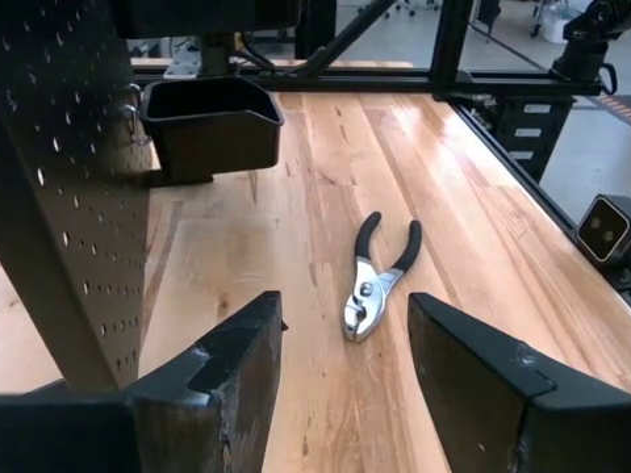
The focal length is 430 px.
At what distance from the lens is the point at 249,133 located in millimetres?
326

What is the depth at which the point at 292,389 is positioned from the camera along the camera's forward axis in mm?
254

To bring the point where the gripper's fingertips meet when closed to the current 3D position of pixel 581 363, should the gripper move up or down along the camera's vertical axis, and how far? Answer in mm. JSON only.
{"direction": "down", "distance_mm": 64}

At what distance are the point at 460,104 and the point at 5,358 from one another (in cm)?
65.4

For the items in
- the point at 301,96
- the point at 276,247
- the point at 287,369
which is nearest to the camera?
the point at 287,369

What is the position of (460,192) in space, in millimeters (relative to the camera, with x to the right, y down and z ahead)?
(153, -46, 451)

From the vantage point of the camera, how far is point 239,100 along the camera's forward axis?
39.3cm

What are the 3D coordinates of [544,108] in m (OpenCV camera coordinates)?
(0.379, -0.212, 0.706)

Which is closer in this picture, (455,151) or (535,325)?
(535,325)

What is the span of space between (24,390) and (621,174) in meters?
2.21

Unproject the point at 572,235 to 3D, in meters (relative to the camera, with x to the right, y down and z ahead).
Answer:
(0.236, -0.001, 0.392)

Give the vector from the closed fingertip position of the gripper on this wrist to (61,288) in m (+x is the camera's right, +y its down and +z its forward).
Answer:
(-0.096, -0.003, 0.034)

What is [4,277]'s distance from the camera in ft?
1.05

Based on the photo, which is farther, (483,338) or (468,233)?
(468,233)

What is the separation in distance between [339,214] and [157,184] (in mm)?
186

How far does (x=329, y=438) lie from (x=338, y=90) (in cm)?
57.1

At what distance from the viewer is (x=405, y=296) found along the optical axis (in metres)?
0.33

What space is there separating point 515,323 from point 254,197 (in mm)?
258

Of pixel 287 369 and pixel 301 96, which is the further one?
pixel 301 96

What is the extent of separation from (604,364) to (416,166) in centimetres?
28.2

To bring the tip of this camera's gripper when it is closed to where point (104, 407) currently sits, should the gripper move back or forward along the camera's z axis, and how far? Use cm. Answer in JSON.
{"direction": "back", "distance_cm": 7.5}

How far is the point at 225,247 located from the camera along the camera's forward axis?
0.36 metres

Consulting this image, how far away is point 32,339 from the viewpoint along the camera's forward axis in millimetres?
277

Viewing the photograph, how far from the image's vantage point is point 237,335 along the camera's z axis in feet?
0.26

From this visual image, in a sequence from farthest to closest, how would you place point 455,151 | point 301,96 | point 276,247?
point 301,96 > point 455,151 > point 276,247

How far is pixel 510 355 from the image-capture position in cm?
7.2

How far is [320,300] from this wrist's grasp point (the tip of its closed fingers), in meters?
0.21
